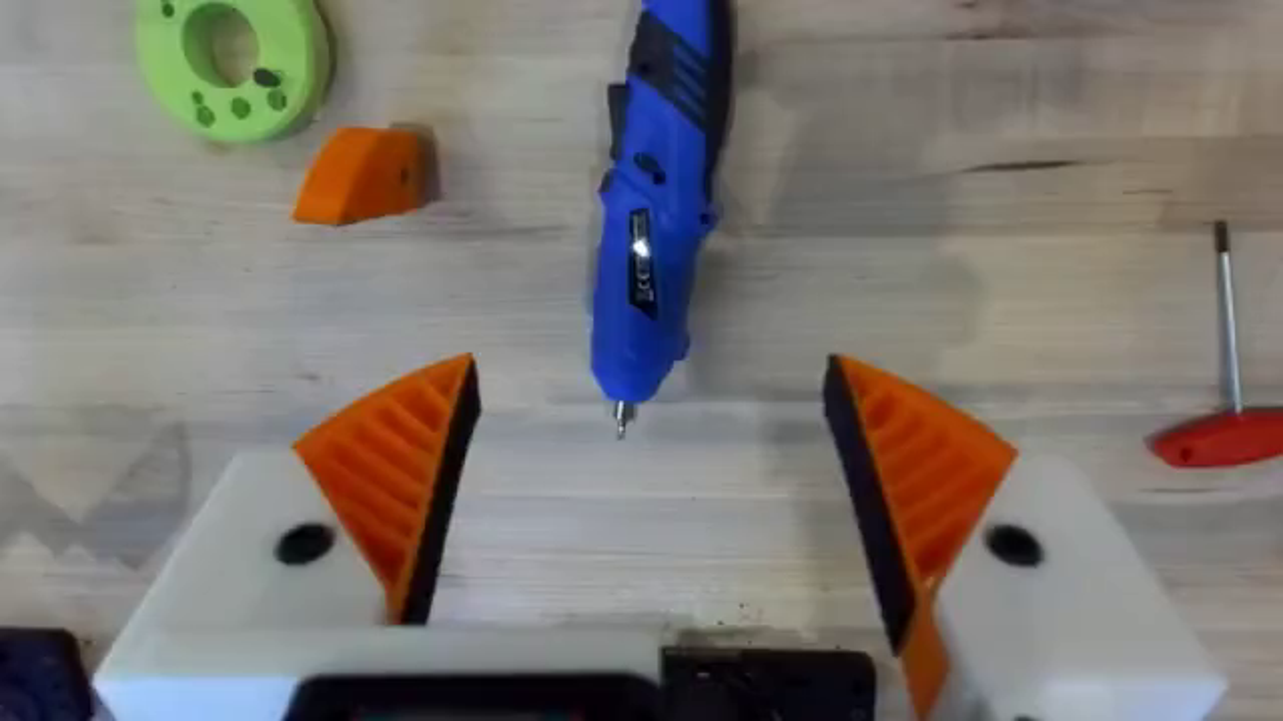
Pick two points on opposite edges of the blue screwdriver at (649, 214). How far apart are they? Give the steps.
Physical span ≈ 5.2 cm
Edge pixels: (602, 211), (714, 220)
Apparent span = √((714 − 602)² + (220 − 211)²) = 112 px
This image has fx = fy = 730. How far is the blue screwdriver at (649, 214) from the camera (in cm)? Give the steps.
Depth = focal length × physical span / apparent span = 730 × 5.2 / 112 = 33.9 cm
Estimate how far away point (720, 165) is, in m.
0.364
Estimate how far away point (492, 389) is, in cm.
40.3
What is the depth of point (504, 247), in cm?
38.3
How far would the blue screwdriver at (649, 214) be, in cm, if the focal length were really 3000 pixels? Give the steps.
Depth = focal length × physical span / apparent span = 3000 × 5.2 / 112 = 139.3 cm
